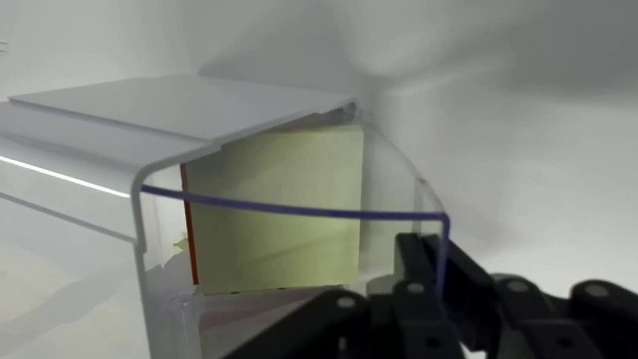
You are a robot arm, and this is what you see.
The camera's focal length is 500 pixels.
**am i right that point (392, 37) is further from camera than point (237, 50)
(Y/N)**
N

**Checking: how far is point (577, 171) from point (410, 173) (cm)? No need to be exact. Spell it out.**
seven centimetres

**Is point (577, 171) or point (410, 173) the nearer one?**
point (577, 171)

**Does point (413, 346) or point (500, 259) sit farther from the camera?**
point (500, 259)

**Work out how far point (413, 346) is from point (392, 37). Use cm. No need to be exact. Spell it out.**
seventeen centimetres

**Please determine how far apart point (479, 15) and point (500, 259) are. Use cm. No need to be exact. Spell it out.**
eleven centimetres

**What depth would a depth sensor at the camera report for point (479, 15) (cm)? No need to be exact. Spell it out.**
twenty-one centimetres

